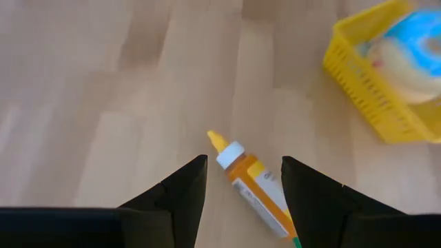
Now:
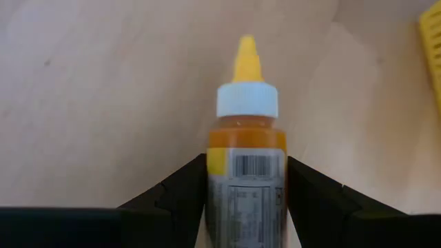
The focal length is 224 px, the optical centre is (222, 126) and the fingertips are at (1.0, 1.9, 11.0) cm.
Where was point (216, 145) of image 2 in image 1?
[234, 178]
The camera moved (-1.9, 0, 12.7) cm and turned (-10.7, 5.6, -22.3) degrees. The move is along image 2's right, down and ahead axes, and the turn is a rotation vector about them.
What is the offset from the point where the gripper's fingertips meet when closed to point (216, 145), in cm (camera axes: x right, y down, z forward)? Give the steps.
In image 1: (234, 178)
Lens distortion: small
With the camera's turn undone = (234, 178) rotated by (10.7, -5.6, 22.3) degrees = (200, 133)
Shift in x = 200 − 216 = -16 px
Pixels from centre = 200 − 222 = -22 px
Depth = (focal length × move right − pixels from centre × move ahead) / shift = (224 × (-1.9) − (-22) × 12.7) / (-16) = (-425.6 − (-279.4)) / (-16) = -146.2 / (-16) = 9.1 cm
Right of the camera = (x − centre x) × depth / focal length = (216 − 222) × 9.1 / 224 = -0.2 cm
Down from the camera = (y − centre y) × depth / focal length = (145 − 126) × 9.1 / 224 = 0.8 cm
From the fingertips = (right, down, depth) − fingertips = (-0.2, 0.8, 9.1) − (1.0, 1.9, 11.0) = (-1.2, -1.1, -1.9) cm
Between the fingers? maybe
